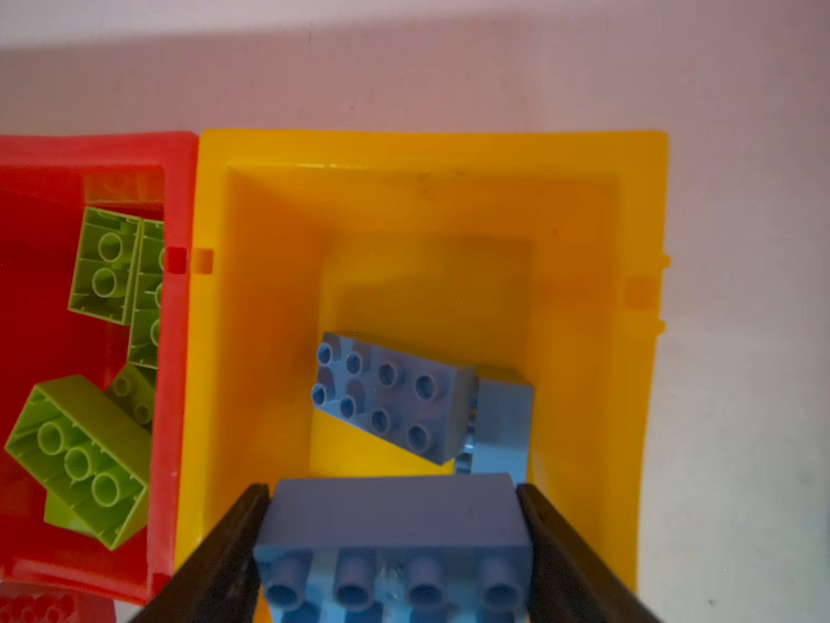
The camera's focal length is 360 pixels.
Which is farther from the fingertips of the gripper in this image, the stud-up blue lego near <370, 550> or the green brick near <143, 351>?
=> The green brick
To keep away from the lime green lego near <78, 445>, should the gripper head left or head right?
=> Right
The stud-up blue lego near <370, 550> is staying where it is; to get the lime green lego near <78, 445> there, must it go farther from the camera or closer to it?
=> Closer
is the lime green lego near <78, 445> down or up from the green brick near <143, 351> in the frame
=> Down
